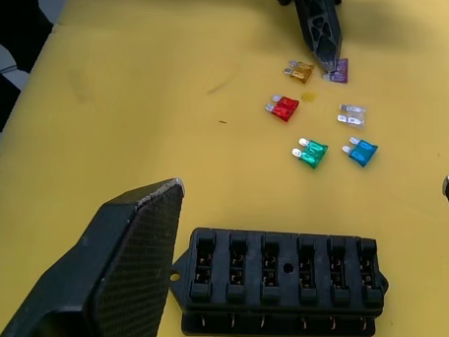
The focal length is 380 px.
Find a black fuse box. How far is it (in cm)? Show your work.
Location: (248, 282)
Endpoints: (278, 336), (280, 233)
Size in the image = √((280 - 278)² + (336 - 233)²) = 103 px
Actual size ≈ 4.8 cm
Distance = focal length · actual size / size in the image = 380 · 4.8 / 103 = 17.7 cm
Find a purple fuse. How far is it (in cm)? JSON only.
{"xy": [341, 75], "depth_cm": 29.2}
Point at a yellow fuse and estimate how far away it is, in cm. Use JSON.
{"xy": [298, 70], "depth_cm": 28.6}
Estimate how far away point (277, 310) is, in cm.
17.2
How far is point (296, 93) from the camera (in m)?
0.28
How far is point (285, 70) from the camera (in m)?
0.28
